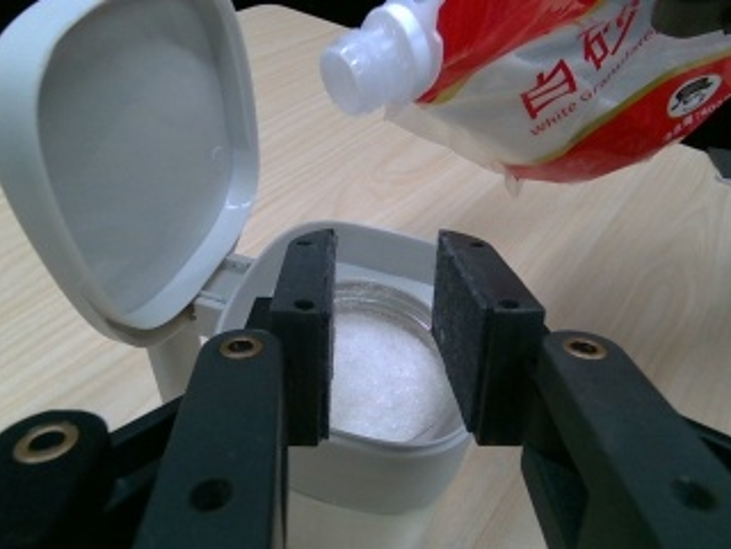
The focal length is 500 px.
### What's the distance to the sugar jar at 373,456 from the camera position in m?
0.113

### Let me know the depth of the spot at 259,225. Report lengths in m.
0.320

### Which is farther away in this picture, the spot at 318,184 or the spot at 485,506?
spot at 318,184

### Give the depth of the spot at 119,94 relative to the camera. Report lengths in m.
0.105

### Which is farther away in this picture, the spot at 387,335 or the spot at 325,385?
spot at 387,335

### Tell me how far into the scene the spot at 567,520 sits, measured from the camera. Report lengths in m.
0.068

